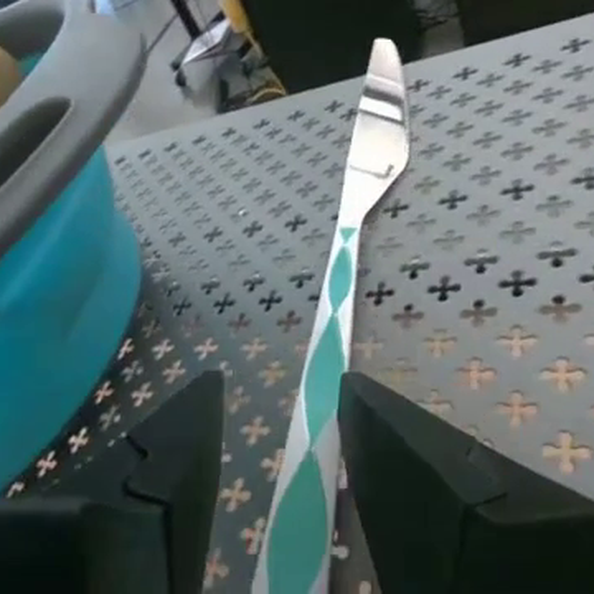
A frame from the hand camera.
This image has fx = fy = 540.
Check whether the teal-and-white handle sits less than 70 mm away from the jaw tips. Return a boolean.
true
